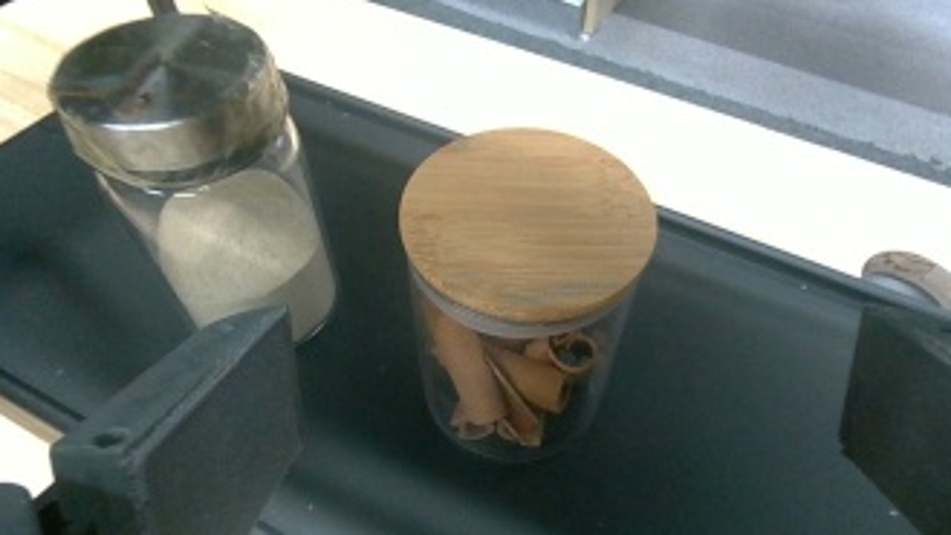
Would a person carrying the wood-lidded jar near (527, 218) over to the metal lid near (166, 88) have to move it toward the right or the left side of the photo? left
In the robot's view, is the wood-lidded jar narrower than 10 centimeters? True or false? true
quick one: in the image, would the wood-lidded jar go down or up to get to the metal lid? up
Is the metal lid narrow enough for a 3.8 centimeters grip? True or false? false
